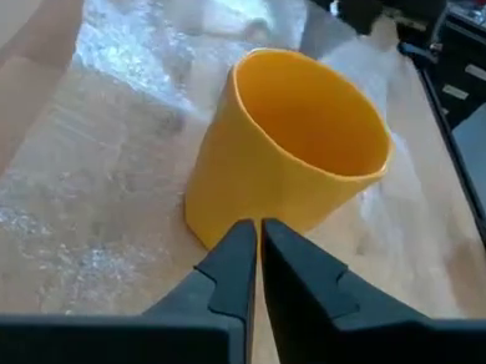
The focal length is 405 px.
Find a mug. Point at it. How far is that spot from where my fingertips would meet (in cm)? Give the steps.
Where the fingertips would meet: pixel (248, 241), depth ≈ 11.0 cm
Mug: pixel (288, 156), depth ≈ 16.4 cm
Ahead = object depth - fingertip depth = 16.4 - 11.0 = 5.4 cm
Right of the fingertips ≈ 2.2 cm
Down from the fingertips ≈ -2.5 cm
Straight-line distance = sqrt(ahead^2 + right^2 + down^2) = sqrt(5.4^2 + 2.2^2 + (-2.5)^2) = 6.3 cm
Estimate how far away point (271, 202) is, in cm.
18.5
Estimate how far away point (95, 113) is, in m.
0.273
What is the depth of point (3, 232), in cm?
20.2
